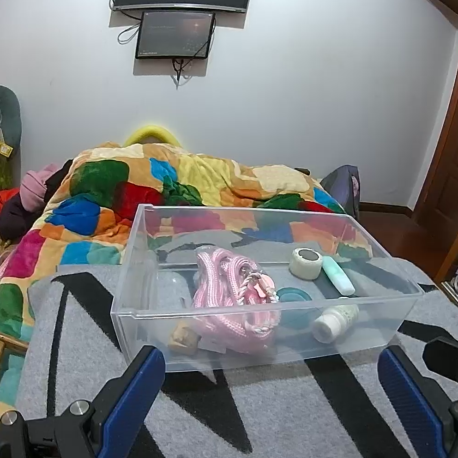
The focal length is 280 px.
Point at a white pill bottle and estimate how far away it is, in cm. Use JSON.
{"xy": [334, 321], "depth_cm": 21.8}
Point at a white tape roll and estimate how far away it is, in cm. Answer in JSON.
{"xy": [305, 261], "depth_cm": 33.3}
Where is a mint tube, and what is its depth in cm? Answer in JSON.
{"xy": [339, 275], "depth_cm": 34.2}
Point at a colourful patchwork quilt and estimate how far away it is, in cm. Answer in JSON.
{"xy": [124, 189], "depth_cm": 62.3}
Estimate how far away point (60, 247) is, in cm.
46.8
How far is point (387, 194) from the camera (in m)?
2.282
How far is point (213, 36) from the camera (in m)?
1.159
